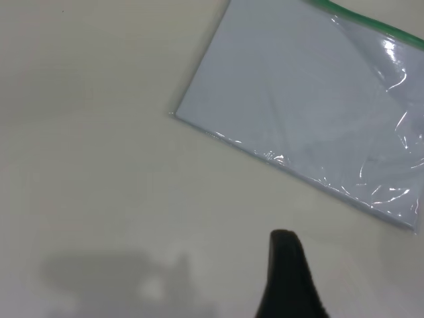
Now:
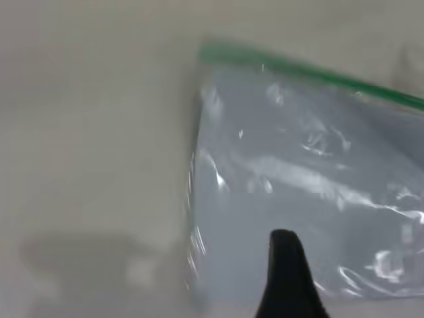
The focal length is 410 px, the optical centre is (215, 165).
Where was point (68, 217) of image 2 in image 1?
[91, 212]
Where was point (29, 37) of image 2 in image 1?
[60, 48]
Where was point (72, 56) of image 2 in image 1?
[99, 65]
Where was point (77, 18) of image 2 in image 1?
[104, 31]
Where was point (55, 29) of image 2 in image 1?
[83, 41]
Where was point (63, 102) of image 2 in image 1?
[89, 107]
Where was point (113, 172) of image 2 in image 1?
[133, 171]
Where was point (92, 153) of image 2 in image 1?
[114, 154]
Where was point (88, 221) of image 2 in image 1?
[109, 215]
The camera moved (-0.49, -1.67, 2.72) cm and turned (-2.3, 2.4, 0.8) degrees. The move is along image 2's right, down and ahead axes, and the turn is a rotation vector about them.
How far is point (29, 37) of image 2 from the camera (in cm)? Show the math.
Match in image 1: (60, 48)
Lens distortion: small
With the camera's turn undone = (60, 48) rotated by (2.3, -2.4, -0.8) degrees = (36, 30)
Shift in x = 36 − 29 = 7 px, too small to triangulate
Depth by eye ≈ 42.2 cm
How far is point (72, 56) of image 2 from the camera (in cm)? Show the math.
Match in image 1: (99, 65)
Lens distortion: small
With the camera's turn undone = (99, 65) rotated by (2.3, -2.4, -0.8) degrees = (77, 48)
Shift in y = 48 − 56 = -8 px, too small to triangulate
Depth by eye ≈ 42.8 cm
